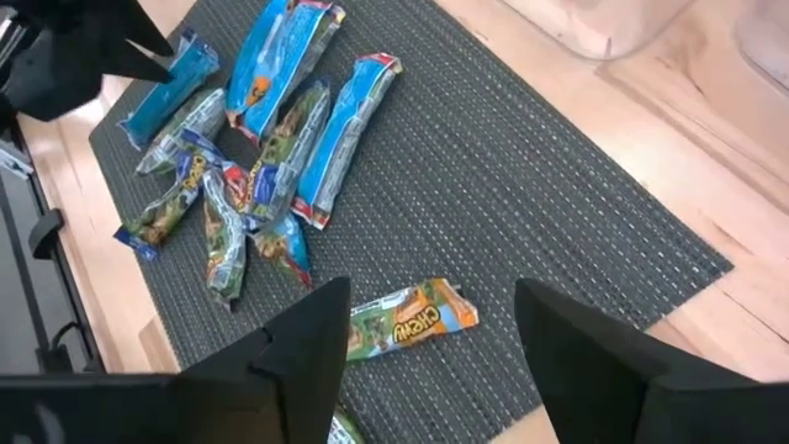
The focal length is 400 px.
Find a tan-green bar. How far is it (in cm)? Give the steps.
Location: (407, 318)
Edge pixels: (398, 290), (414, 343)
Size in the image = √((414 − 398)² + (343 − 290)²) = 55 px
True size ≈ 3.5 cm
Depth = focal length × true size ÷ size in the image = 400 × 3.5 ÷ 55 = 25.5 cm
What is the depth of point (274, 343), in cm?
6.8
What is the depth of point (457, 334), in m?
0.255
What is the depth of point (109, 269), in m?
0.409
